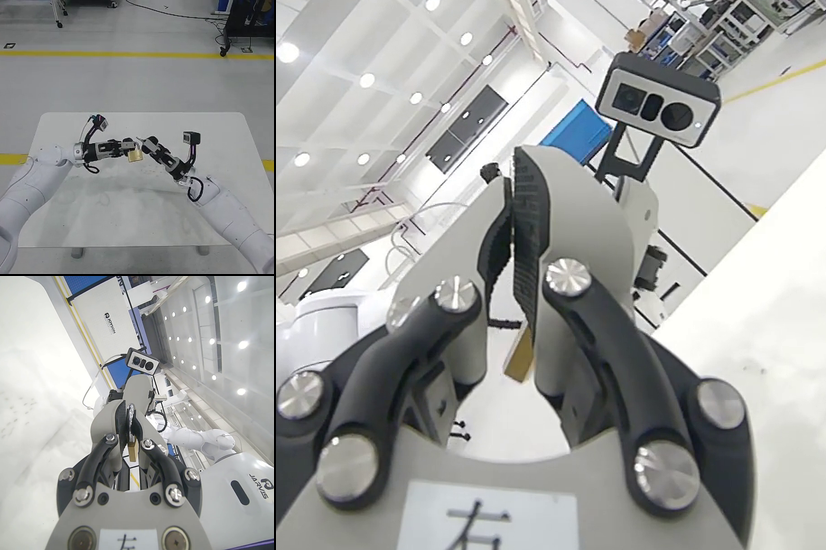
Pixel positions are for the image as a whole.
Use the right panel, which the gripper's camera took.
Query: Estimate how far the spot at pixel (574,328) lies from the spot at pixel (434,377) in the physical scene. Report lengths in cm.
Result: About 2.8 cm.
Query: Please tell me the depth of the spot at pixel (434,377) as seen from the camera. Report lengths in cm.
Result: About 8.3 cm.
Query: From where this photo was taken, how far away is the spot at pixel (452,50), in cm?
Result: About 535.3 cm.
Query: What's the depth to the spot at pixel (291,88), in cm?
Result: About 345.6 cm.
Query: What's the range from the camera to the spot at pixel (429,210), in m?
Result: About 5.705 m.
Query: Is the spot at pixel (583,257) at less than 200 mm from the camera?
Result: Yes.
